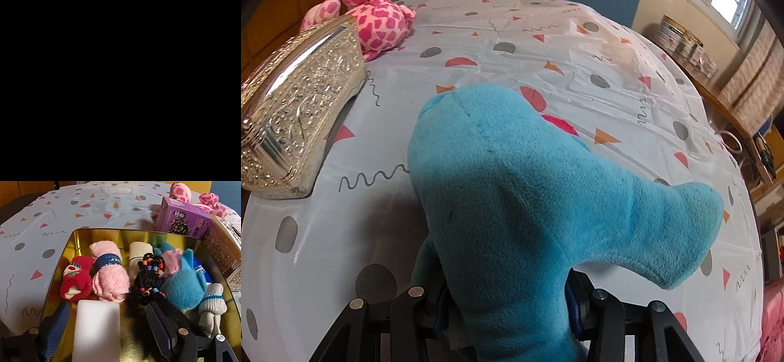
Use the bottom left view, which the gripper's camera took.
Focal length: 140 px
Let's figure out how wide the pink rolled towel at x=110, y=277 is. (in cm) 4.6 cm.
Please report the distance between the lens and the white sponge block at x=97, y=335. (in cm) 15.0 cm.
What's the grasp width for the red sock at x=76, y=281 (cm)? 4.3 cm.
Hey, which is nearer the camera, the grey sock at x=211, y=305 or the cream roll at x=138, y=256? The grey sock.
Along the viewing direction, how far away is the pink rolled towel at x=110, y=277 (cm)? 19.2 cm.
